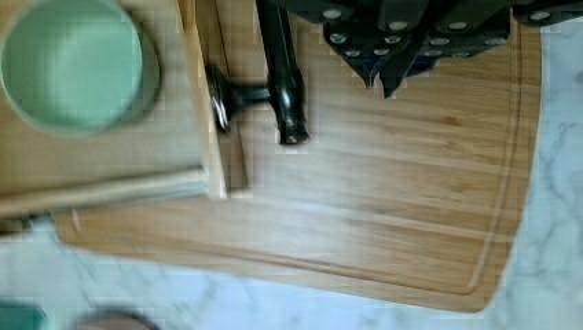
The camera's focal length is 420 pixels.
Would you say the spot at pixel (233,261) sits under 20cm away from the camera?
no
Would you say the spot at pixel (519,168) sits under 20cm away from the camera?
no
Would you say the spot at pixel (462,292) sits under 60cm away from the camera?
yes
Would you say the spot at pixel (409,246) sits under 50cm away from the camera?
yes
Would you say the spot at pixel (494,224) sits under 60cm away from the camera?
yes
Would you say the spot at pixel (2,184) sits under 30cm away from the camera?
no
